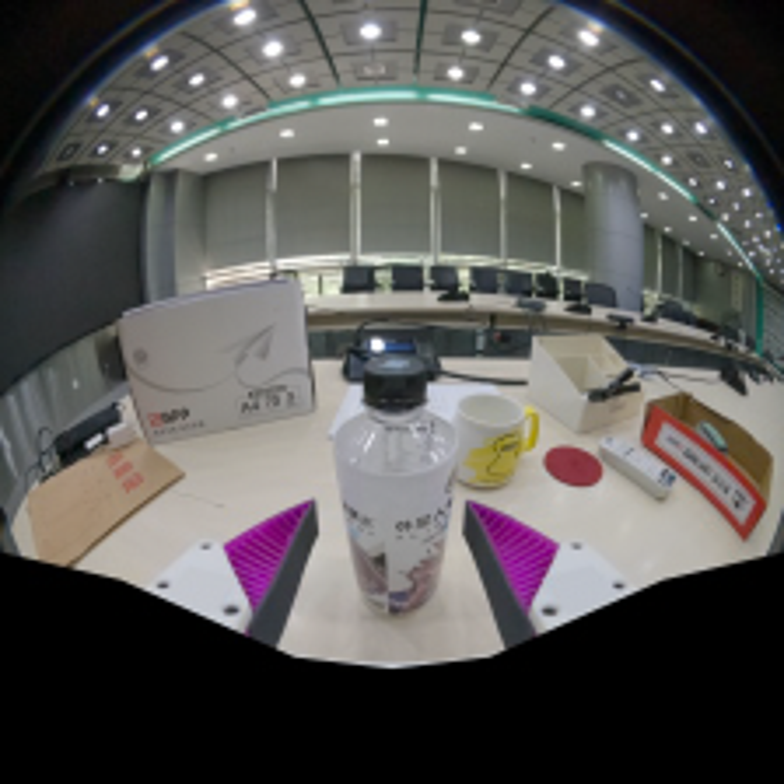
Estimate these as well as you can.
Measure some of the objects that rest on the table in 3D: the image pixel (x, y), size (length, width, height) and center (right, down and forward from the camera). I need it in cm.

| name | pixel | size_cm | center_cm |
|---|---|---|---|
| clear plastic bottle | [397, 456] | [5.8, 3.6, 18.9] | [0.3, 8.2, 16.5] |

